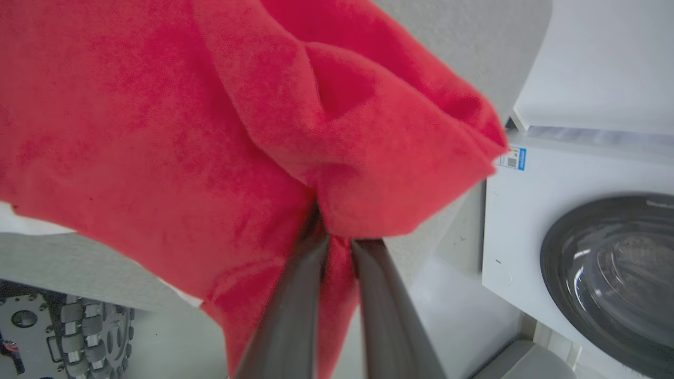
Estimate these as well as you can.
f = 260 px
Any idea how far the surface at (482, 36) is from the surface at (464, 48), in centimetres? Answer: ~2.8 centimetres.
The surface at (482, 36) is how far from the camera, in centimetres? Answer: ~22.1 centimetres.
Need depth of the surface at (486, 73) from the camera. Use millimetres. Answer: ~237 millimetres.
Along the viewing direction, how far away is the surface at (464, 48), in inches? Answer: ~8.4 inches.
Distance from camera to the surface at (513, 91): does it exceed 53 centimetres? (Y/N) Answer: N.
